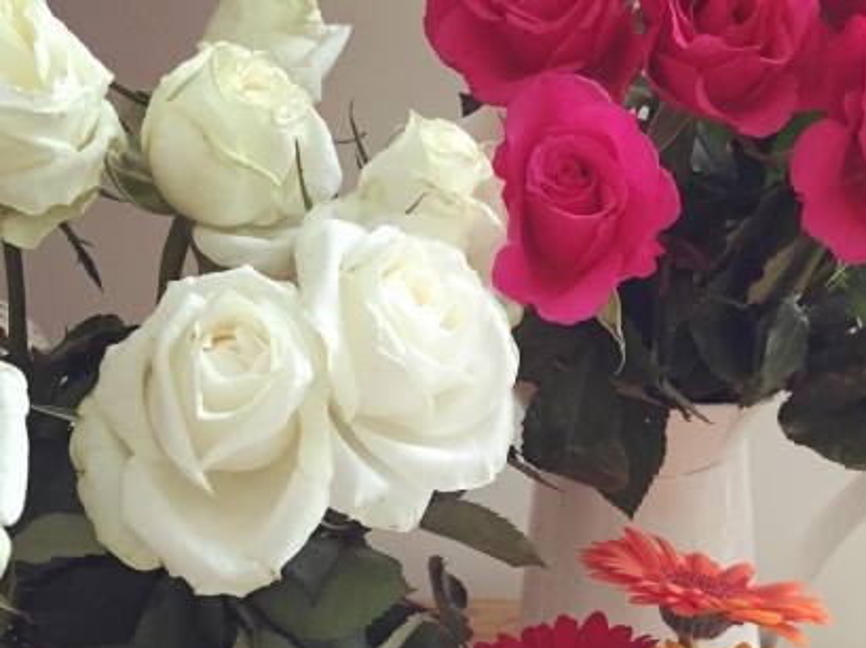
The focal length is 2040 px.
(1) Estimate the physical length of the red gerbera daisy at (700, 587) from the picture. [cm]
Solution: 8.2 centimeters
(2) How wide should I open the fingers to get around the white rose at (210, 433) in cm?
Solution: 8.8 centimeters
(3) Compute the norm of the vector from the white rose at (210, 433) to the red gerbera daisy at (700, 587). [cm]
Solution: 17.7 centimeters
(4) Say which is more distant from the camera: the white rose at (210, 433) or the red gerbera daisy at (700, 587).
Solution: the red gerbera daisy
